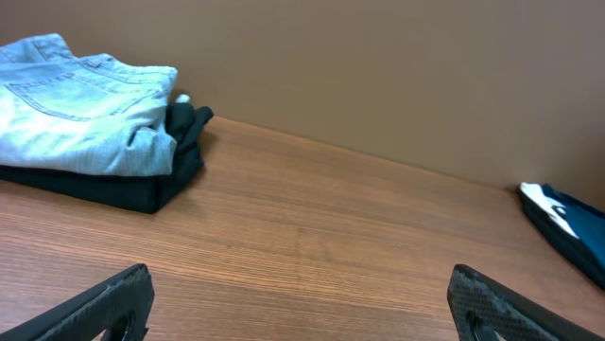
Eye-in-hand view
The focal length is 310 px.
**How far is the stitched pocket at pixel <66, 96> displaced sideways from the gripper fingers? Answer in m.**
Close to 0.296 m to the left.

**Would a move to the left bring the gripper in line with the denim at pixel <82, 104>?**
Yes.

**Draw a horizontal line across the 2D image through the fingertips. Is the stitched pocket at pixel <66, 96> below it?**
No.

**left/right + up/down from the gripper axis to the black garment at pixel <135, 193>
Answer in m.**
It's 0.176 m to the left and 0.090 m down.

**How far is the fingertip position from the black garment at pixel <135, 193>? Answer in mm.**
I'd put it at 287 mm.

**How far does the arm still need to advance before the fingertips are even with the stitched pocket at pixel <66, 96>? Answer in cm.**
Roughly 31.0 cm.

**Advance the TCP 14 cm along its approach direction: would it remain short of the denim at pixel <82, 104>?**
Yes.

